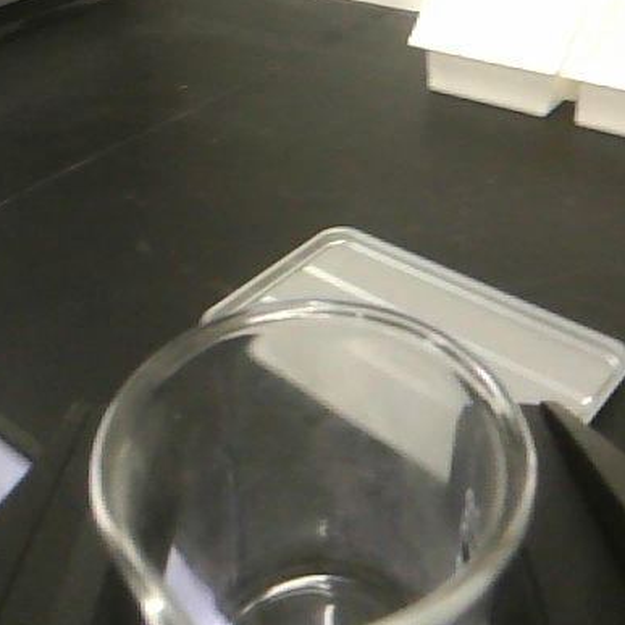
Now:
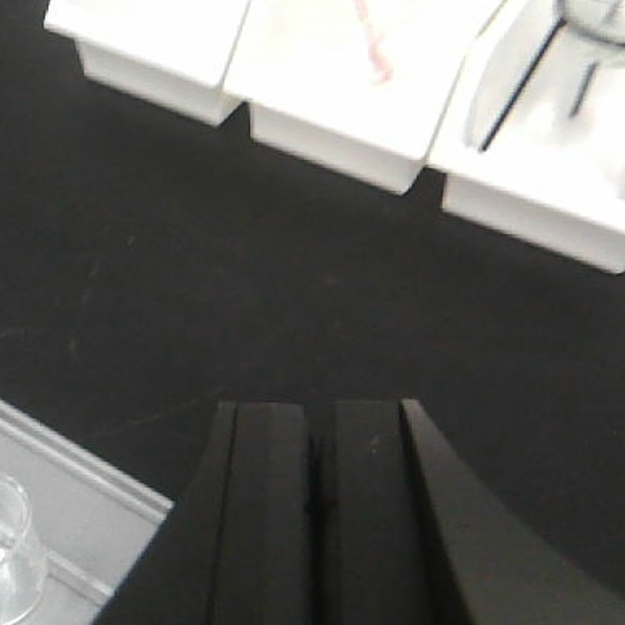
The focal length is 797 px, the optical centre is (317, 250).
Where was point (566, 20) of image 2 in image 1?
out of view
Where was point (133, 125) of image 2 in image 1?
[474, 117]
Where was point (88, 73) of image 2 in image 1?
[431, 87]
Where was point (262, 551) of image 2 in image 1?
on the gripper
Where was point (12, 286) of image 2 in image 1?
[406, 205]
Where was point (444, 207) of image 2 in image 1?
out of view
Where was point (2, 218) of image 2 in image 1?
[388, 168]
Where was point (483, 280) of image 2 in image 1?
out of view
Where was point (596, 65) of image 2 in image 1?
out of view
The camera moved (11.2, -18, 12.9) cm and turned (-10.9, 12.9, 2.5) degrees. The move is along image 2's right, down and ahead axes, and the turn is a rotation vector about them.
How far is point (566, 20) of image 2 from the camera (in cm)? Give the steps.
In image 1: out of view, so can't triangulate
Depth ≈ 51.9 cm
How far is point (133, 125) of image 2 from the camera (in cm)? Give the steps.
In image 1: (474, 117)
Lens distortion: small
Without the rotation = (474, 117) rotated by (10.9, -12.9, -2.5) degrees = (286, -46)
Parallax in y = -46 - 125 = -171 px
Pixels from centre = -46 - 250 = -296 px
Depth = (focal length * move down - pixels from centre * move ahead) / parallax = (797 * (-18) - (-296) * 12.9) / (-171) = (-14346 - (-3818.4)) / (-171) = -10527.6 / (-171) = 61.6 cm
